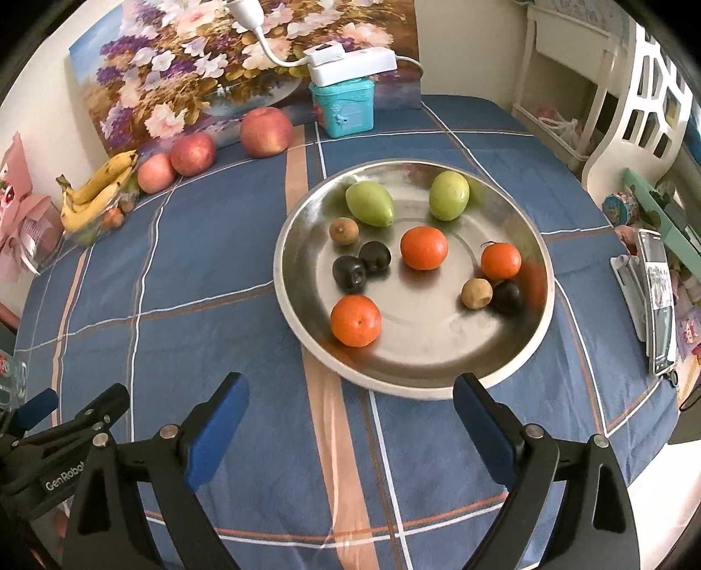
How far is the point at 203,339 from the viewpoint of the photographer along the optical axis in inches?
8.20

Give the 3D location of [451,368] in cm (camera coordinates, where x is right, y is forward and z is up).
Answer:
(7.2, 17.6, -4.7)

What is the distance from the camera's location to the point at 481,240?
0.741ft

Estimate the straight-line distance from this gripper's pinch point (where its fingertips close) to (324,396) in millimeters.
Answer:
62

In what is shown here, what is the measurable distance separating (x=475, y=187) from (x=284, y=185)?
20.4cm

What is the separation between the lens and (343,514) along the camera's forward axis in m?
0.139

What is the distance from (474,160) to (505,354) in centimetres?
25.5

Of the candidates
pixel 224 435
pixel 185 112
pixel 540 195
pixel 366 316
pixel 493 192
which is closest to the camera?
pixel 224 435

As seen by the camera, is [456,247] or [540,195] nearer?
[456,247]

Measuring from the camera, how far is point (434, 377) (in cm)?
17.0

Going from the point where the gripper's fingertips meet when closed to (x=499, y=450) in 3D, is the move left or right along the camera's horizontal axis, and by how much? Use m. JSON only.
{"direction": "right", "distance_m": 0.045}

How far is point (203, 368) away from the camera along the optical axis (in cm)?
19.7

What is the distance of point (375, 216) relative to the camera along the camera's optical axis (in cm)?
22.2

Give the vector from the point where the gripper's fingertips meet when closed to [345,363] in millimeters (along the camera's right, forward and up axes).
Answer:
(-4, 32, -1)

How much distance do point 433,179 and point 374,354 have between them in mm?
183

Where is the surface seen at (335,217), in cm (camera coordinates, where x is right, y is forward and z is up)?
(-1.3, 24.4, 7.9)

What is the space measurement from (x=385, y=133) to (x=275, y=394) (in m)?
0.350

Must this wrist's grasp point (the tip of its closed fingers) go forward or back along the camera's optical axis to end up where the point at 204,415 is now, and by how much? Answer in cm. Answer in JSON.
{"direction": "back", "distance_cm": 5.6}

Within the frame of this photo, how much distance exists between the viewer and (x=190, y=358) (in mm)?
202

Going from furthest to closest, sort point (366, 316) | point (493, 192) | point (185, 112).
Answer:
point (185, 112) > point (493, 192) > point (366, 316)

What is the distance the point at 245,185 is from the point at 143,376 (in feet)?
0.799

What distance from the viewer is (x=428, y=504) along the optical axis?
136 millimetres

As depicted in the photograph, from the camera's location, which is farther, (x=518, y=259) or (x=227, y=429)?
(x=518, y=259)

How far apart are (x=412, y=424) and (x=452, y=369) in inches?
1.87

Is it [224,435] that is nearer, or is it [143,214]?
[224,435]

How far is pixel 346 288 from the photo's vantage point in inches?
8.18

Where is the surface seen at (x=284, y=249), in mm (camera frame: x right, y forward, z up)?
(-51, 205, 41)
